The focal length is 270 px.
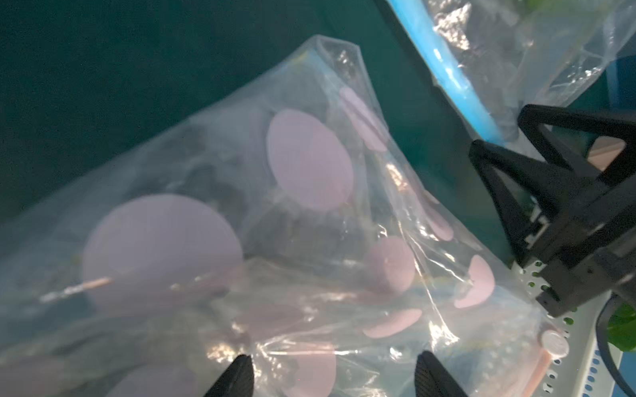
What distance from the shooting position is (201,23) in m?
0.108

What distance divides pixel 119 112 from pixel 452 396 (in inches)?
5.23

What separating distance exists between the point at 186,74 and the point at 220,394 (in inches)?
4.04

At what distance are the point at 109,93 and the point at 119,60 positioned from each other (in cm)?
1.1

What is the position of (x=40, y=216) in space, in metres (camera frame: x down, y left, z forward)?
(0.005, 0.087, 0.089)

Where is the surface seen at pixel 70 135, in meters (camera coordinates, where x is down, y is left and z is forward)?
(-0.019, 0.080, 0.092)

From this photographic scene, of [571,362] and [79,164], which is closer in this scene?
[79,164]

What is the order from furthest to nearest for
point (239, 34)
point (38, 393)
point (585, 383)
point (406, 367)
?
point (585, 383), point (406, 367), point (239, 34), point (38, 393)

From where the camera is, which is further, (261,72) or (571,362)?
(571,362)

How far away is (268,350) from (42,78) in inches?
4.64

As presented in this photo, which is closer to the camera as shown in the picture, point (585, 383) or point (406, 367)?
point (406, 367)

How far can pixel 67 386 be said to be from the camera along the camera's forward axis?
0.088 metres

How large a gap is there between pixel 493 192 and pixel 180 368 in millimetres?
187

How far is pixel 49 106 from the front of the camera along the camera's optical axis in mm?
89

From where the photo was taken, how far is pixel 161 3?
0.330 feet

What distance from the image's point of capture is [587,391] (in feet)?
0.642

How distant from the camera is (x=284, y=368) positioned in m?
0.119

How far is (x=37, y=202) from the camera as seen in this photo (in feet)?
0.294

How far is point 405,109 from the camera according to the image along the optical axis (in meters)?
0.168

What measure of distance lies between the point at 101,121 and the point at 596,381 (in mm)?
355

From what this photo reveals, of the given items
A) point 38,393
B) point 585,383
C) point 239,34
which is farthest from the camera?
point 585,383

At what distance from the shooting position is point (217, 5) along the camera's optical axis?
0.360 feet

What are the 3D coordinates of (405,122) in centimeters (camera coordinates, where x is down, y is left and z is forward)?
(-4.5, -5.6, 17.0)
